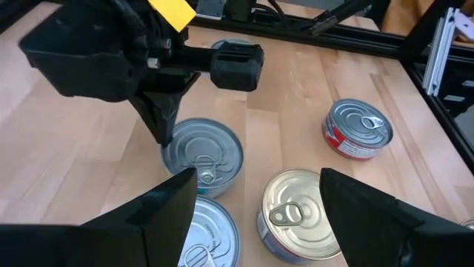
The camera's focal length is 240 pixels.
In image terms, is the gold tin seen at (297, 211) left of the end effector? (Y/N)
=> N.
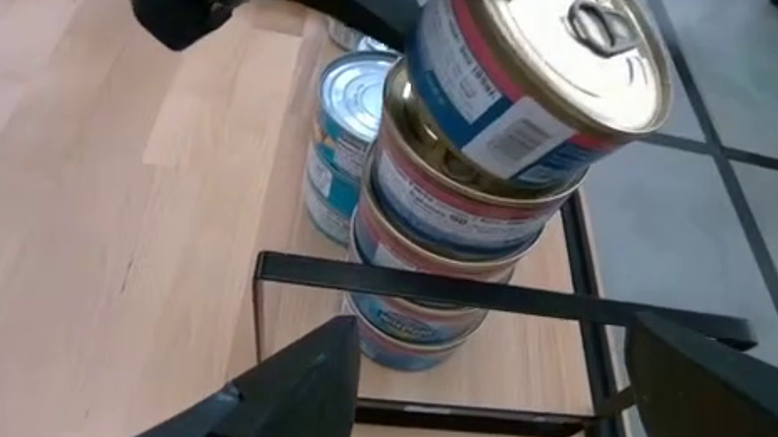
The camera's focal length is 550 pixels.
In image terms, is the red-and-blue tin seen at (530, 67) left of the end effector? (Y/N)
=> N.
